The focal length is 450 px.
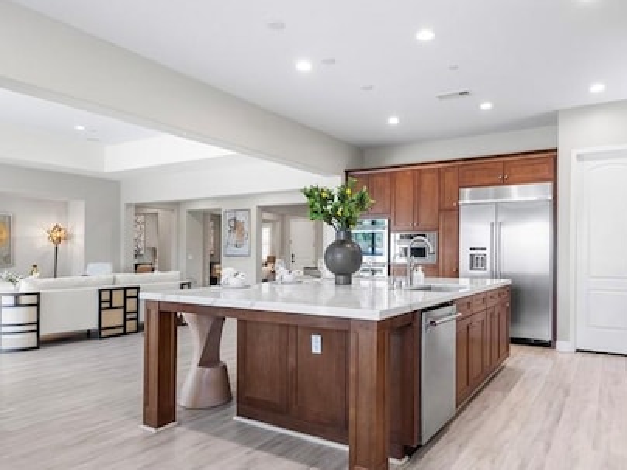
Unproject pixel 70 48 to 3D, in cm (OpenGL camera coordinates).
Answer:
(-185, 143, -379)

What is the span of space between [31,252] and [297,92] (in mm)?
7365

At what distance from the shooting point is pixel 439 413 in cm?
266

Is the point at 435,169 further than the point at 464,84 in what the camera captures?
Yes

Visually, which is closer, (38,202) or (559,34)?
(559,34)

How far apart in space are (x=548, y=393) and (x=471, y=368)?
82cm

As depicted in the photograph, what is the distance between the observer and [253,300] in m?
2.52

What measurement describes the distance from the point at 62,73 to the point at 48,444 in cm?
265

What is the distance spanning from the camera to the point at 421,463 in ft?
7.85

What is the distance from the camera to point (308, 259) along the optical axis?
13.0 m

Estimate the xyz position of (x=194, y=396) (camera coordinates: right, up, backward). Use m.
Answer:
(-0.88, -1.22, -3.47)

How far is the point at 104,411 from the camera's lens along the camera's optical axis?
3.40m

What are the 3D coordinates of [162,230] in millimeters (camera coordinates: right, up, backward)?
(-3933, 95, -12502)

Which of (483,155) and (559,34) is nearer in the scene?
(559,34)

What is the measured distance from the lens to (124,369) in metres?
4.66

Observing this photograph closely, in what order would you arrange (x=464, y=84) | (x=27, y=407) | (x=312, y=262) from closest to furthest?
(x=27, y=407) → (x=464, y=84) → (x=312, y=262)

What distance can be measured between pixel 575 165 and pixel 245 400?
446 cm

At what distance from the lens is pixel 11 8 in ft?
11.4

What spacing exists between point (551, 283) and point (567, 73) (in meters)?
2.39

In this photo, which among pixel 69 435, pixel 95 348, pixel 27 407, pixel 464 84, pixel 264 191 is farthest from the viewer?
pixel 264 191

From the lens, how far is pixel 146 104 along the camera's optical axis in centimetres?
430

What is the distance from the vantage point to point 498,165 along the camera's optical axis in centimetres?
564

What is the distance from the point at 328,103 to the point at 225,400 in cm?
343
